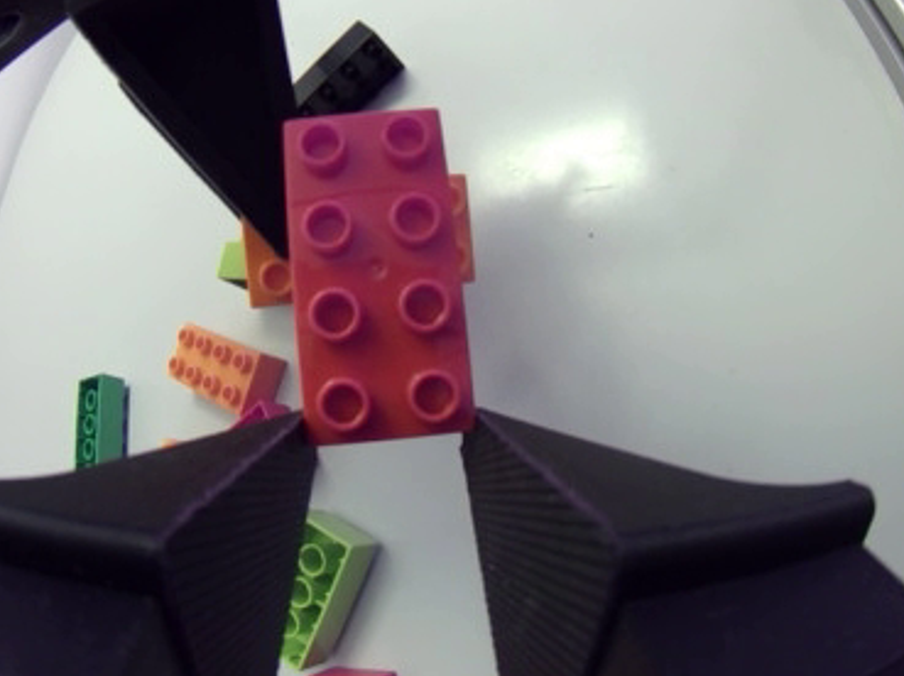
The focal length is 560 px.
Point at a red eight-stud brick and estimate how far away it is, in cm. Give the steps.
Location: (373, 277)
Opposite edges: (367, 111), (394, 438)
Apparent size = √((394 − 367)² + (438 − 111)²) = 328 px
Actual size ≈ 6.4 cm
Depth = focal length × actual size / apparent size = 560 × 6.4 / 328 = 10.9 cm
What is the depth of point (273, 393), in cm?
25.7
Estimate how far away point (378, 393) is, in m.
0.099
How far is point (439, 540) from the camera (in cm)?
19.4
